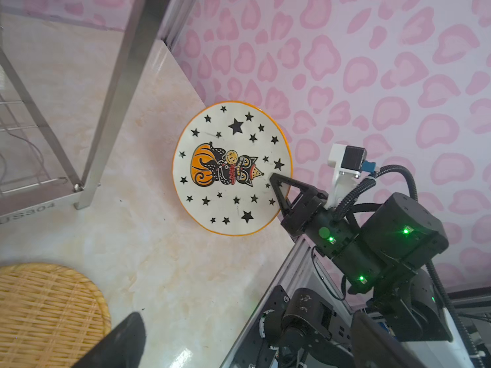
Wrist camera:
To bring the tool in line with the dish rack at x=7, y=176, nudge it left.
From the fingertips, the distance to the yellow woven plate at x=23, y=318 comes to thirty-two centimetres.
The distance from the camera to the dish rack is thirty-one centimetres.
